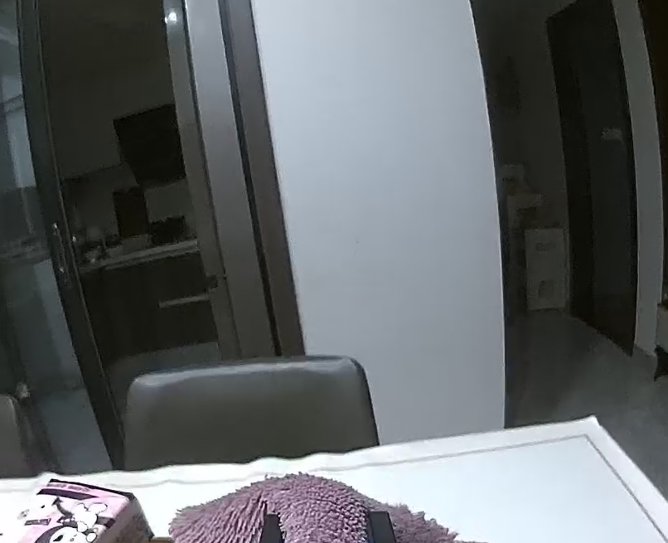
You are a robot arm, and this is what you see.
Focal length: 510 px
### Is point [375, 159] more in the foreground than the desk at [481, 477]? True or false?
false

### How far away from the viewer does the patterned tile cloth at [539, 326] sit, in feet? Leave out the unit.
not found

